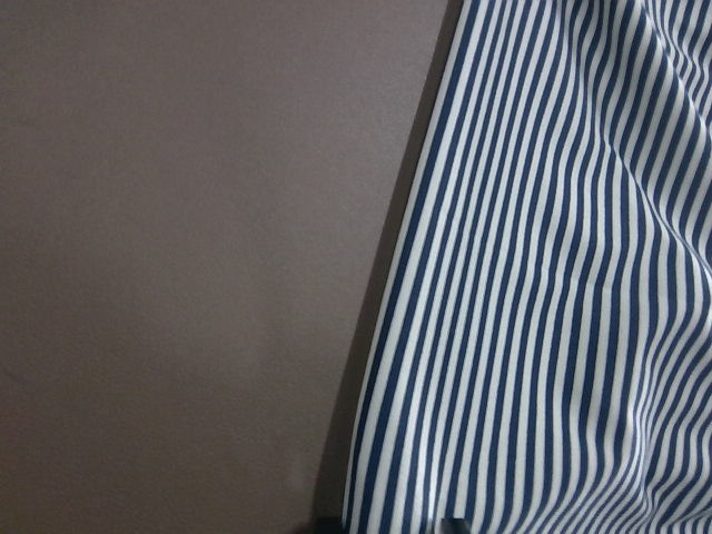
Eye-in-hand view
Pixel column 562, row 60 — depth? 20.9 cm
Tell me the distance from the viewpoint to pixel column 231, row 193. 15.7 cm
Guess how far pixel column 46, row 482 is from the lens. 13.0 cm
Estimate depth: pixel column 672, row 115. 20.9 cm
Depth reading at pixel column 569, row 496? 17.2 cm
How much greater is the camera distance to pixel column 672, row 174 than to pixel column 373, row 484? 6.1 cm
